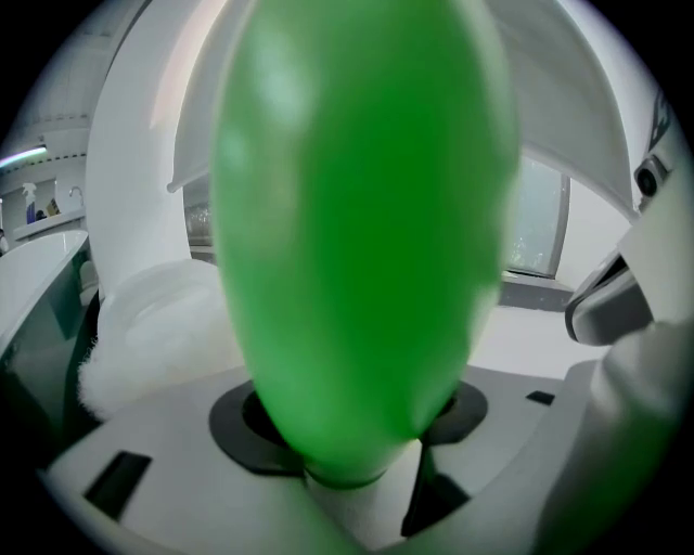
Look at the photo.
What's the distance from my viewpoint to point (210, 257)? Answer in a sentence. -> The camera is separated from point (210, 257) by 329 millimeters.
